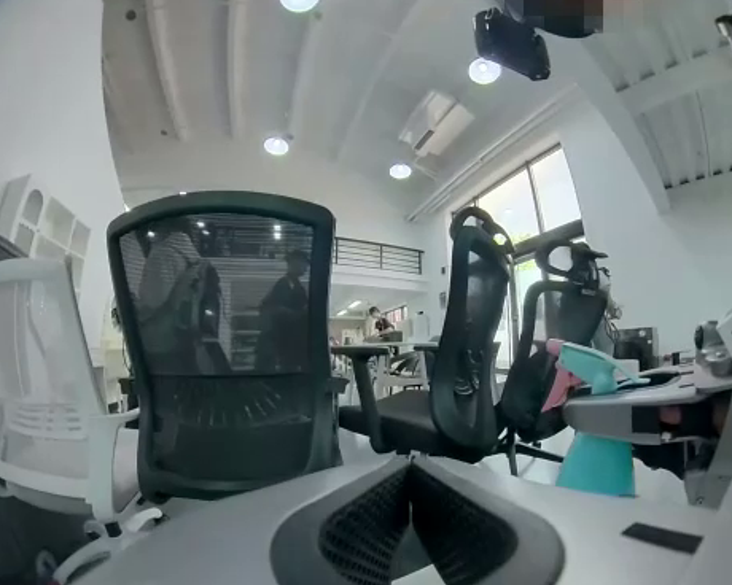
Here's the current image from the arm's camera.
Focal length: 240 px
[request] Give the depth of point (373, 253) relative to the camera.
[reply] 627.4cm
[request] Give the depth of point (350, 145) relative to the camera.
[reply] 568.8cm
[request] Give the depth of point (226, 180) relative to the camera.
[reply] 552.5cm
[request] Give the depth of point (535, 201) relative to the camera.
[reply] 376.5cm
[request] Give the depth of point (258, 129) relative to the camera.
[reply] 537.5cm
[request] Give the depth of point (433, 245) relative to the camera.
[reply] 623.1cm
